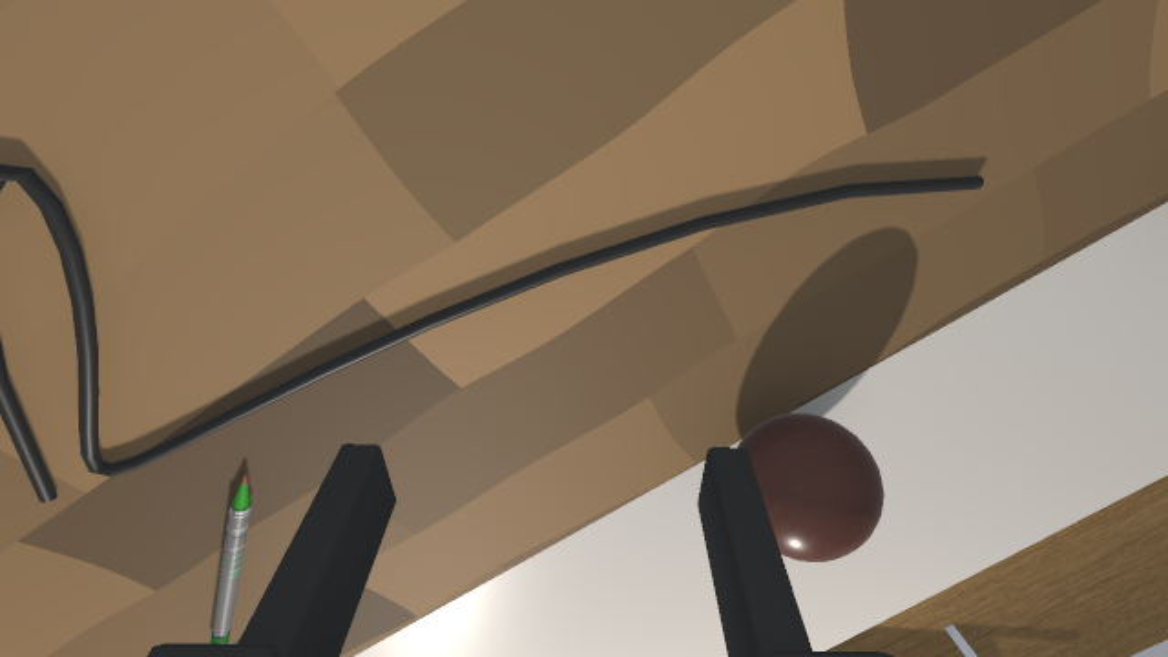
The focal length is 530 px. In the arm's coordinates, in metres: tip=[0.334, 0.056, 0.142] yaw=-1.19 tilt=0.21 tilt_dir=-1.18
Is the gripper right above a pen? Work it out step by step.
Pen: pixel (230, 563)
Spot straight below the gripper: (513, 293)
Error right in the picture ≈ -0.136 m
Error up in the picture ≈ -0.121 m
Picture right, in the arm's axes = (cos(yaw), sin(yaw)) = (cos(-1.19), sin(-1.19)) = (0.372, -0.928)
Picture up, in the arm's axes = (-sin(yaw), cos(yaw)) = (0.928, 0.372)
Move = error right × picture right + error up × picture up = -0.136 × (0.372, -0.928) + (-0.121) × (0.928, 0.372) = (-0.163, 0.081) m
Target = tip + move = (0.334, 0.056) + (-0.163, 0.081) = (0.171, 0.137) m
Length of the move = √((-0.163)² + 0.081²) = 0.182 m
Lined up (within 0.02 m)? 0.182 ≥ 0.02, so no
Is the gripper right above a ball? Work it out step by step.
Ball: pixel (814, 486)
Spot straight below the gripper: (513, 293)
Error right in the picture ≈ 0.115 m
Error up in the picture ≈ -0.074 m
Picture right, in the arm's axes = (cos(yaw), sin(yaw)) = (cos(-1.19), sin(-1.19)) = (0.372, -0.928)
Picture up, in the arm's axes = (-sin(yaw), cos(yaw)) = (0.928, 0.372)
Move = error right × picture right + error up × picture up = 0.115 × (0.372, -0.928) + (-0.074) × (0.928, 0.372) = (-0.026, -0.134) m
Target = tip + move = (0.334, 0.056) + (-0.026, -0.134) = (0.308, -0.078) m
Length of the move = √((-0.026)² + (-0.134)²) = 0.136 m
Lined up (within 0.02 m)? 0.136 ≥ 0.02, so no
